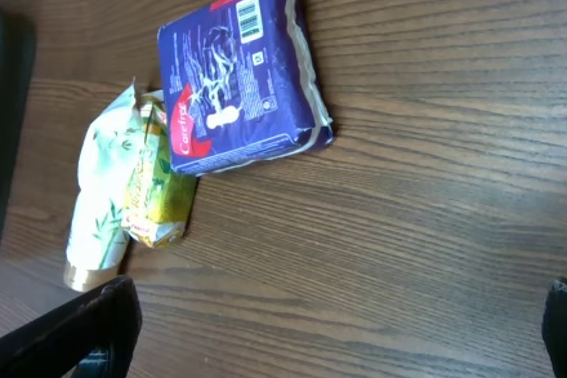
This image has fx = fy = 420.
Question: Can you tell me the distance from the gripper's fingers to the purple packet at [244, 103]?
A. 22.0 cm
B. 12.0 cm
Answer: A.

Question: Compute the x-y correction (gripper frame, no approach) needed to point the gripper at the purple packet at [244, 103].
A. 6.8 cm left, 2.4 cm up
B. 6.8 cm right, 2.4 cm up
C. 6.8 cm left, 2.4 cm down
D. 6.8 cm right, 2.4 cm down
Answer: C.

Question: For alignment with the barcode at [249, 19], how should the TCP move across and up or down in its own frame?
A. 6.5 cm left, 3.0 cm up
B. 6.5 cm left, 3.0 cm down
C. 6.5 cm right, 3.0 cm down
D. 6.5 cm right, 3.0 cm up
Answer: A.

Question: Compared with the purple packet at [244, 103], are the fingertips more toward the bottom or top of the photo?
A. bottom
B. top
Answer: A.

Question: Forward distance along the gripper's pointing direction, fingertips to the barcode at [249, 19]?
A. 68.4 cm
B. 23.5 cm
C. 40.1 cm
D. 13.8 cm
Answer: B.

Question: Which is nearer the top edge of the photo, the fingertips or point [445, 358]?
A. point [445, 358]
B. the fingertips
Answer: B.

